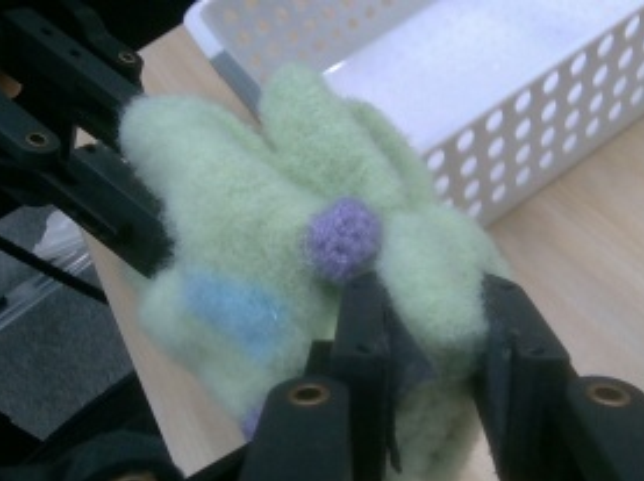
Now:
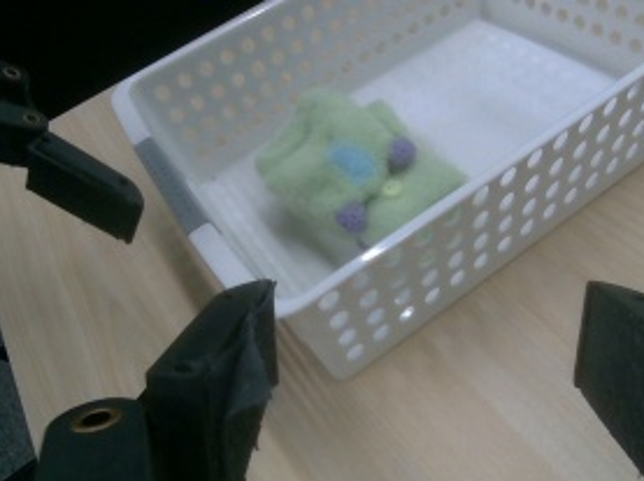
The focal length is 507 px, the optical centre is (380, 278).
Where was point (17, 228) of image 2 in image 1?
hidden
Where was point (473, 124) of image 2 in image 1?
[532, 41]
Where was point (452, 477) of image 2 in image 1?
hidden
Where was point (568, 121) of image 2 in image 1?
[642, 2]
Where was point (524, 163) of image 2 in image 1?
[595, 49]
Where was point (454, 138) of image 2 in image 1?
[513, 55]
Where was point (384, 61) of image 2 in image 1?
out of view
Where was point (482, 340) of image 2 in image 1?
[547, 238]
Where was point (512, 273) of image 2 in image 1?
[576, 176]
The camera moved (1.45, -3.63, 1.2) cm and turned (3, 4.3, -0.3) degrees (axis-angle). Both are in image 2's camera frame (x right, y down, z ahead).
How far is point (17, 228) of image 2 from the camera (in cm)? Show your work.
Match in image 1: hidden, so can't triangulate
Estimated depth ≈ 37.2 cm
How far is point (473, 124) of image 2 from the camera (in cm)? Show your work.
Match in image 1: (532, 41)
Lens distortion: small
Without the rotation = (532, 41) rotated by (-3, -4.3, 0.3) degrees = (490, 77)
Shift in y = 77 - 124 = -47 px
Pixels from centre = 77 - 278 = -201 px
Depth = (focal length · move down - pixels from centre · move ahead) / shift = (507 · (-3.63) - (-201) · 1.2) / (-47) = (-1840.41 - (-241.2)) / (-47) = -1599.21 / (-47) = 34.0 cm
